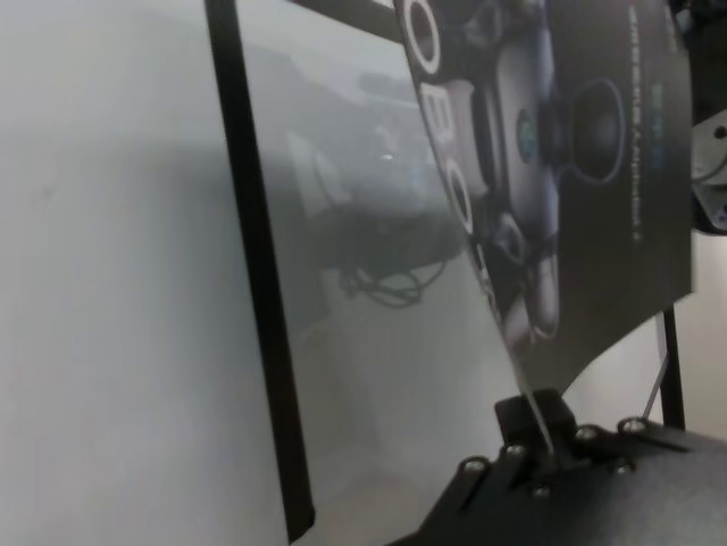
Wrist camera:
> Between the spot at (149, 346) and the spot at (233, 481), how far is it? (in cm) Roughly is fine.
5 cm.
> Is the distance from the camera to the spot at (461, 246) smaller than the distance from the camera to the spot at (291, 167)?
Nope.
> Nearer to camera: the spot at (149, 346), or the spot at (366, 495)?
The spot at (149, 346).
> Check the photo: how much farther is the spot at (341, 429) than the spot at (233, 481)? (in cm) Roughly is fine.
5 cm.
> What distance is the spot at (73, 397) from the camera at? (in cm) Roughly is fine.
17 cm.
> The spot at (291, 167) from the spot at (73, 397), distance? (in cm) Roughly is fine.
12 cm.
> Not the pixel distance, the real one: how far is the spot at (341, 429) from the spot at (366, 495)? (in cm) Roughly is fine.
3 cm.
